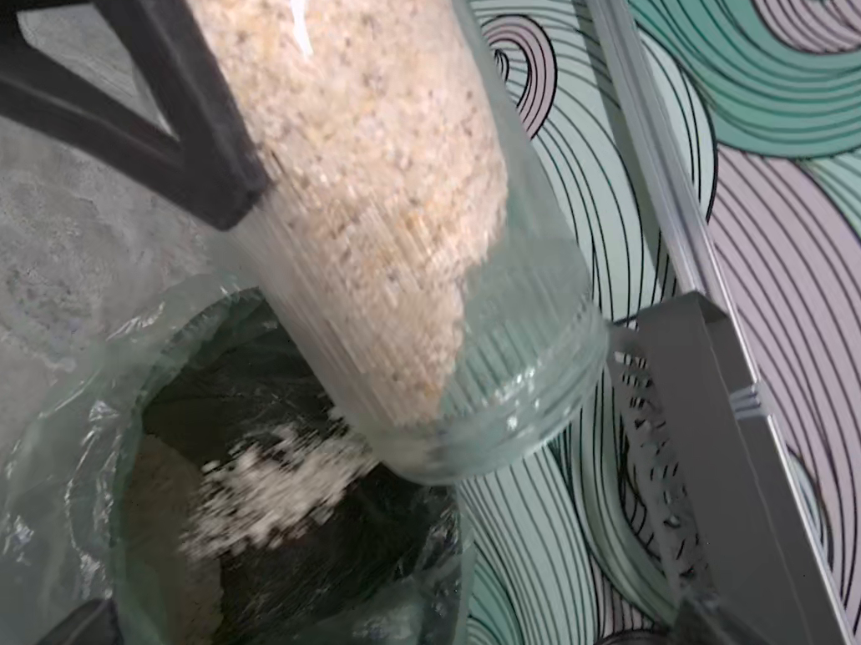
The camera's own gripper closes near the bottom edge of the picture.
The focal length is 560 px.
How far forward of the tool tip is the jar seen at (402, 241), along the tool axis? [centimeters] About 5.3 centimeters
